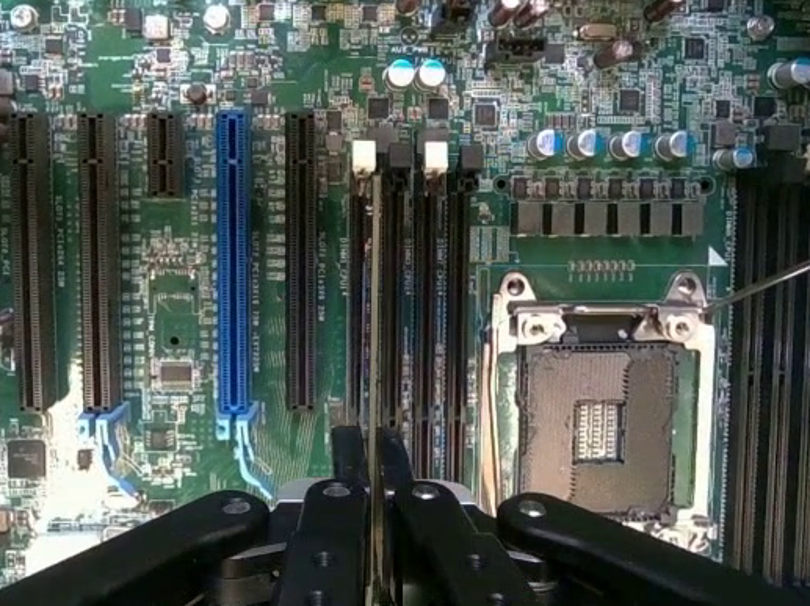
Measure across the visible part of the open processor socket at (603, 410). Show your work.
Actual size ≈ 7.6 cm
Edge pixels: (483, 409), (713, 412)
Size in pixels = sqrt((713 - 483)^2 + (412 - 409)^2) = 230 px
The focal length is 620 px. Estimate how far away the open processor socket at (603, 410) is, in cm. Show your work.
Depth = focal length * actual size / size in pixels = 620 * 7.6 / 230 = 20.5 cm
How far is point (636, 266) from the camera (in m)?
0.20
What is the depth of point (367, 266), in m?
0.19
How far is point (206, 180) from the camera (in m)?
0.19
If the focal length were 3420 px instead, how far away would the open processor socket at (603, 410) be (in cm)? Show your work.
Depth = focal length * actual size / size in pixels = 3420 * 7.6 / 230 = 113.0 cm
